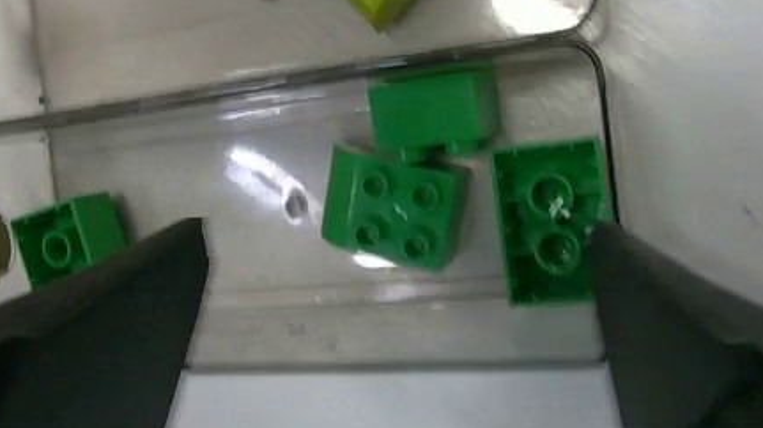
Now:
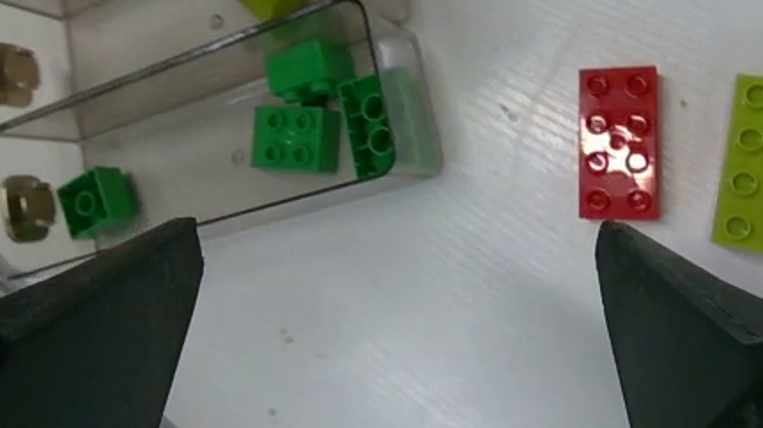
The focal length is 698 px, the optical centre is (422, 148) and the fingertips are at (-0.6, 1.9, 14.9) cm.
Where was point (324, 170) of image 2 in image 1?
[448, 262]
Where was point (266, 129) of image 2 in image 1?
[359, 195]
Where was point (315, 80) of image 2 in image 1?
[458, 140]
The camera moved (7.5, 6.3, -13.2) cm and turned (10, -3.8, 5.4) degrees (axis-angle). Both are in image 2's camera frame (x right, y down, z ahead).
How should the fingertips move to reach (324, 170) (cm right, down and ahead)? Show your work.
Same point in image 1: (448, 262)
Lens distortion: small
Without the rotation = (448, 262) rotated by (-10, 3.8, -5.4) degrees = (514, 388)
Parallax in y = 388 - 170 = 218 px
Pixels from centre = 388 - 148 = 240 px
Depth = (focal length * move down - pixels from centre * move ahead) / parallax = (698 * 6.3 - 240 * (-13.2)) / 218 = (4397.4 - (-3168)) / 218 = 7565.4 / 218 = 34.7 cm
Right of the camera = (x - centre x) * depth / focal length = (324 - 422) * 34.7 / 698 = -4.9 cm
Down from the camera = (y - centre y) * depth / focal length = (170 - 148) * 34.7 / 698 = 1.1 cm
Offset = (right, down, depth) - fingertips = (-4.9, 1.1, 34.7) - (-0.6, 1.9, 14.9) = (-4.3, -0.8, 19.8) cm
Would the fingertips close on that exact spot? no
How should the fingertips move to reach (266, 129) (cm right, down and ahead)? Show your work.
Same point in image 1: (359, 195)
Lens distortion: small
Without the rotation = (359, 195) rotated by (-10, 3.8, -5.4) degrees = (415, 323)
Parallax in y = 323 - 129 = 194 px
Pixels from centre = 323 - 148 = 175 px
Depth = (focal length * move down - pixels from centre * move ahead) / parallax = (698 * 6.3 - 175 * (-13.2)) / 194 = (4397.4 - (-2310)) / 194 = 6707.4 / 194 = 34.6 cm
Right of the camera = (x - centre x) * depth / focal length = (266 - 422) * 34.6 / 698 = -7.7 cm
Down from the camera = (y - centre y) * depth / focal length = (129 - 148) * 34.6 / 698 = -0.9 cm
Offset = (right, down, depth) - fingertips = (-7.7, -0.9, 34.6) - (-0.6, 1.9, 14.9) = (-7.1, -2.8, 19.7) cm
Would the fingertips close on that exact spot? no
